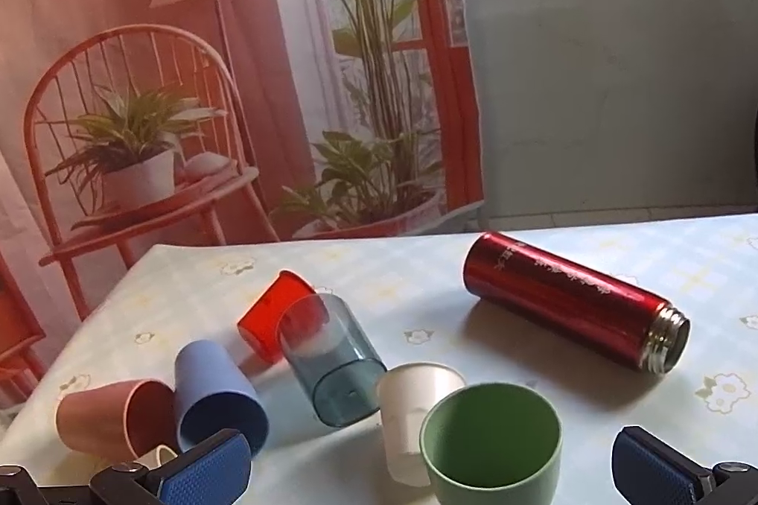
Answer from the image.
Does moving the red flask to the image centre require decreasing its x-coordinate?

yes

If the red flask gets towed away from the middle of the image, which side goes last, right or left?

left

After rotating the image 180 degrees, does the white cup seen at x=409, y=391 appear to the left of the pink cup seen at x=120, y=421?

yes

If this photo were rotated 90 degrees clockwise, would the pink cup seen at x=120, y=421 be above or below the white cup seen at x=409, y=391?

above

